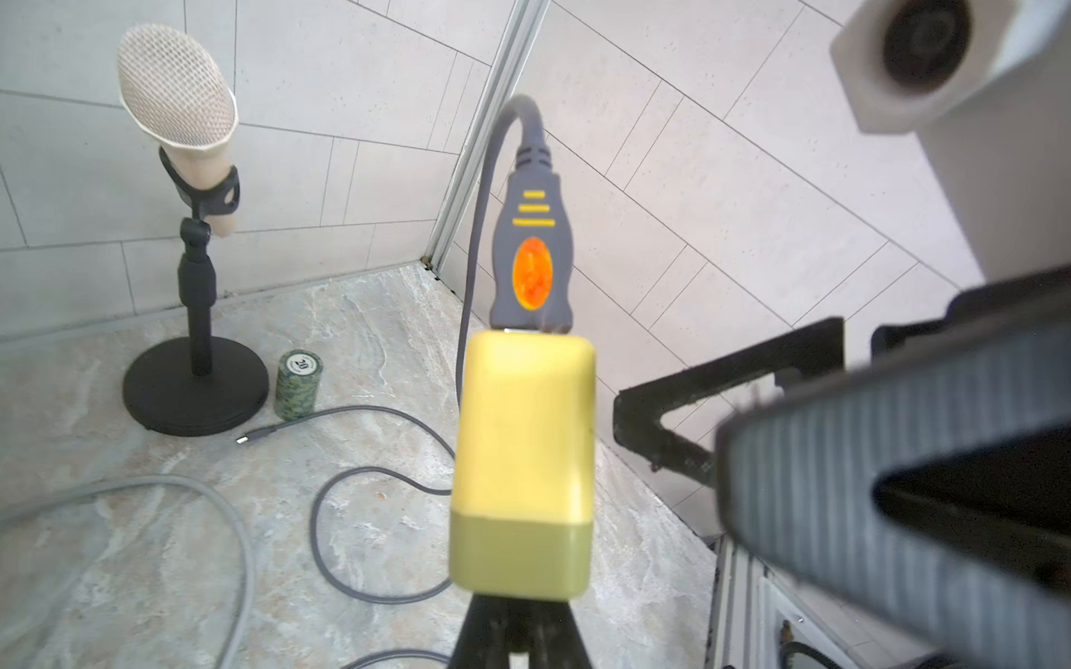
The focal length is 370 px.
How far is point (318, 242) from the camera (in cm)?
53.9
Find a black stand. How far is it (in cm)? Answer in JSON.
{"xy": [195, 384], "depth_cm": 36.3}
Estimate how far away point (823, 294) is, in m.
0.479
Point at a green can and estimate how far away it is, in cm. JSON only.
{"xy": [299, 363], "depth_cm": 37.4}
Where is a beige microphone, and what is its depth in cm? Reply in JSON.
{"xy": [180, 103], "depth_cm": 18.7}
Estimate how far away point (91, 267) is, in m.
0.362
